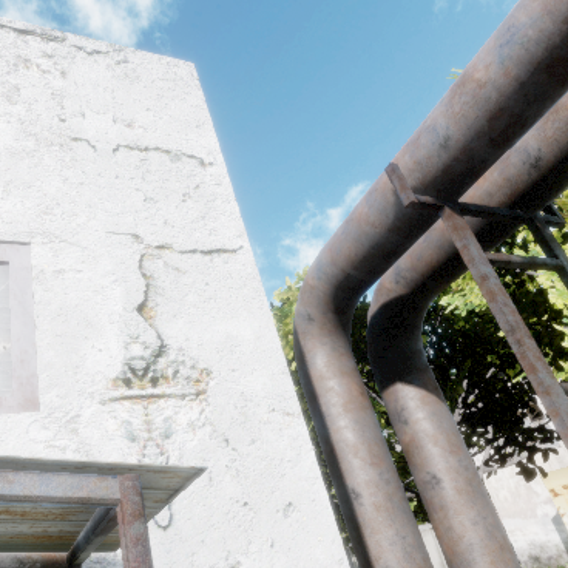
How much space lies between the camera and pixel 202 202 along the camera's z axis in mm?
4572

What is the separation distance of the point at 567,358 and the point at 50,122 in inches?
291

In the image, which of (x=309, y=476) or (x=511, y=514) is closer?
(x=309, y=476)

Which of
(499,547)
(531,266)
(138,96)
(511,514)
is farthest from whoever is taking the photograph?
(511,514)

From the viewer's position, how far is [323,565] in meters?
3.04

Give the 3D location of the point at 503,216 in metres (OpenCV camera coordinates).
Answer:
(1.71, -0.50, 4.23)

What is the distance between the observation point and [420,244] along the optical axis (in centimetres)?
500

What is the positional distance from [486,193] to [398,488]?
259 centimetres

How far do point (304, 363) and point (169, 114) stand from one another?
2.85 meters

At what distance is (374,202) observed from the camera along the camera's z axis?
4.14 m

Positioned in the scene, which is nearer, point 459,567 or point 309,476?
point 309,476

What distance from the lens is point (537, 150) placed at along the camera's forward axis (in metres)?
4.11

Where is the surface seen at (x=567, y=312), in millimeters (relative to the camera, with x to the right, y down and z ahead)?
(3627, 422, 6889)

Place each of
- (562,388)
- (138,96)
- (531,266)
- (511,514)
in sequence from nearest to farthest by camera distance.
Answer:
1. (562,388)
2. (531,266)
3. (138,96)
4. (511,514)

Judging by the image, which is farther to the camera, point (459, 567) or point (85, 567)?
point (459, 567)

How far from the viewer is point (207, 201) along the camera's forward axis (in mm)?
4610

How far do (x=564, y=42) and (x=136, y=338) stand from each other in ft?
10.2

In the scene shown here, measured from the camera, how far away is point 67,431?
2798mm

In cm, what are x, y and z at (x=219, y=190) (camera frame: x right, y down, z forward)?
(-63, -86, 478)

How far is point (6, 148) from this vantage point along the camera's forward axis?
390 cm

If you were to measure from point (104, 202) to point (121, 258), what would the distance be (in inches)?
22.6

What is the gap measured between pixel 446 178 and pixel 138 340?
2.46 meters

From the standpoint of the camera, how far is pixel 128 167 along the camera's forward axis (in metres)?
4.41
